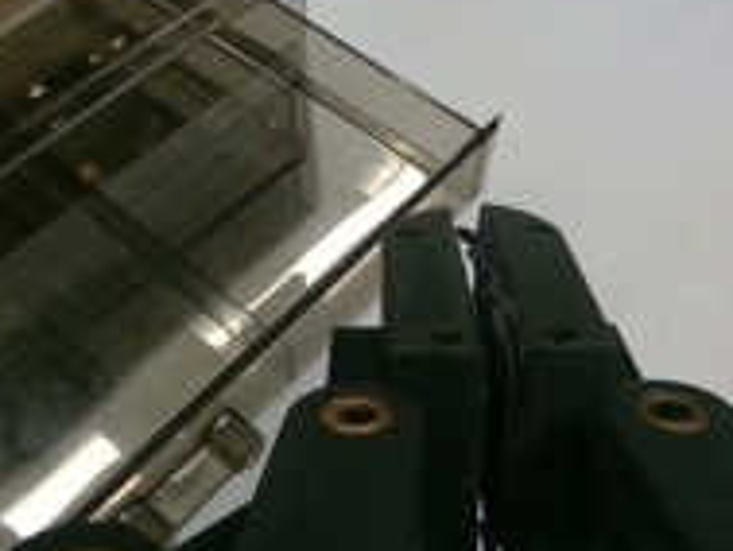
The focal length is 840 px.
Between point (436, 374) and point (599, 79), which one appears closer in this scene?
point (436, 374)

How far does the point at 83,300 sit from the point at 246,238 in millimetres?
67

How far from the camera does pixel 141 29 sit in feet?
0.978

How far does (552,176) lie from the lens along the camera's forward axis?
0.326 metres

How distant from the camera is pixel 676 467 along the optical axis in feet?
0.216

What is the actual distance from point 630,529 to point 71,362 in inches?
8.27

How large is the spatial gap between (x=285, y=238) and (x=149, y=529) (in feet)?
0.516

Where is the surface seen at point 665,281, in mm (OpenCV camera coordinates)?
(107, 2, 299)

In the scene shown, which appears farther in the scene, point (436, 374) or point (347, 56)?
point (347, 56)

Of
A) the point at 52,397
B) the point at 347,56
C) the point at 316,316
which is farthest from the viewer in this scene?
the point at 52,397

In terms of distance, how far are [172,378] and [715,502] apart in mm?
232

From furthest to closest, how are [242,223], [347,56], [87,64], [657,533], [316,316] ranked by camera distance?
[87,64] > [242,223] > [347,56] > [316,316] > [657,533]

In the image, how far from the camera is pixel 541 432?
0.263ft

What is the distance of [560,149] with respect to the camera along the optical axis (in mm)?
335

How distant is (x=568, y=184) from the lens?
32.4cm

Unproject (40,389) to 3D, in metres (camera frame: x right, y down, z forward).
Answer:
(-0.093, 0.033, 0.244)

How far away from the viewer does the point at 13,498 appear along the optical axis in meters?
0.252

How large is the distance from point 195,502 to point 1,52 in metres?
0.217

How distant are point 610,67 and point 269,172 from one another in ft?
0.565

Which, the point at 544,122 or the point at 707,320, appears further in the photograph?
the point at 544,122

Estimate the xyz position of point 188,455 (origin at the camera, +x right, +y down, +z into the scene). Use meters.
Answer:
(-0.036, 0.036, 0.172)

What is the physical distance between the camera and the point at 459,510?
82 mm

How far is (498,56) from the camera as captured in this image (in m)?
0.365
